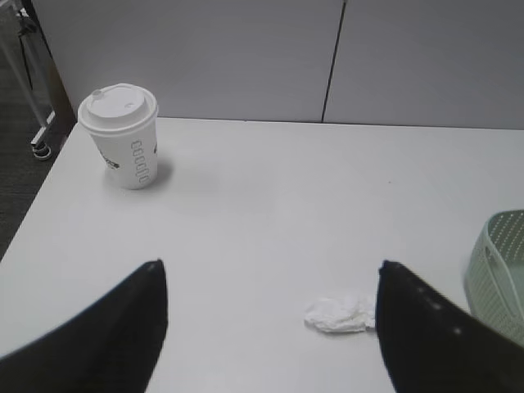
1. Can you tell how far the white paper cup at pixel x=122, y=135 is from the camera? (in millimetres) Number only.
443
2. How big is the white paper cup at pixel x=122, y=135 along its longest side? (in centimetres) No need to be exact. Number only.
12
